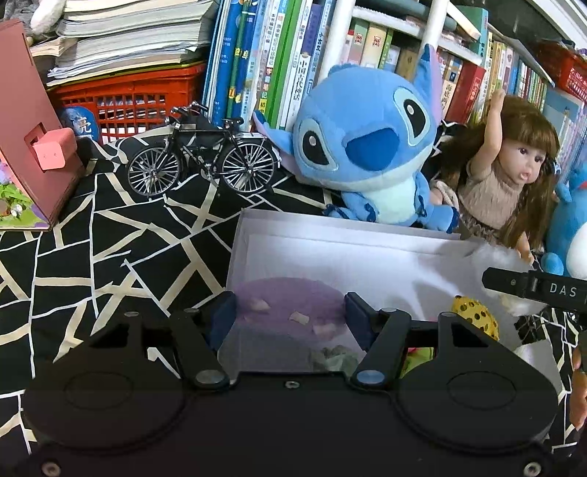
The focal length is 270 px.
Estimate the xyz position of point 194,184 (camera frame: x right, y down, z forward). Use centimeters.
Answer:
(-11.8, -5.7, 31.4)

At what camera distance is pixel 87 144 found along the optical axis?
0.27 meters

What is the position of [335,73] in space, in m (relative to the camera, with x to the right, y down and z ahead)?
(0.041, -0.148, 0.223)

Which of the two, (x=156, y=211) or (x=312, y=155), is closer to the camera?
(x=312, y=155)

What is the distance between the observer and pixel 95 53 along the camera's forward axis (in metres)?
0.20

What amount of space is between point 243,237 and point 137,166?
146 millimetres

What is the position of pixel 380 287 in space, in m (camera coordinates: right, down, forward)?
(0.082, 0.052, 0.241)

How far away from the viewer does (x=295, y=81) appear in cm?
29.9

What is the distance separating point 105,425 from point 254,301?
108mm

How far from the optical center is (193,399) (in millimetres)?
50

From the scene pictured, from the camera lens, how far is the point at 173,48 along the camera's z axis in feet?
0.69

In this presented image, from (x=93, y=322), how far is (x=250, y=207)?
20.5 centimetres

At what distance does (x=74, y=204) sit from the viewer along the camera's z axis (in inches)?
9.84

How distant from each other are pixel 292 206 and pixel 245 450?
0.29 meters

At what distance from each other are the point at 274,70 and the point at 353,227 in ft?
0.67

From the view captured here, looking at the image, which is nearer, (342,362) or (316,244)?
(342,362)

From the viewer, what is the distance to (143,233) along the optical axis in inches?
9.55

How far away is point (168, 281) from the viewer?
8.29 inches

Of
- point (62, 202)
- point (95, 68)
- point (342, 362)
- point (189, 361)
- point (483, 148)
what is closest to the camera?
point (189, 361)

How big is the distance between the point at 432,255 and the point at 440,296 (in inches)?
2.22

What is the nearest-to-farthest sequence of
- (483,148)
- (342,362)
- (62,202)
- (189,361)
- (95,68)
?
(189,361)
(342,362)
(95,68)
(62,202)
(483,148)

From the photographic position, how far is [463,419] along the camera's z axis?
0.04 metres

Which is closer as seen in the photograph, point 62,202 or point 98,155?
point 62,202
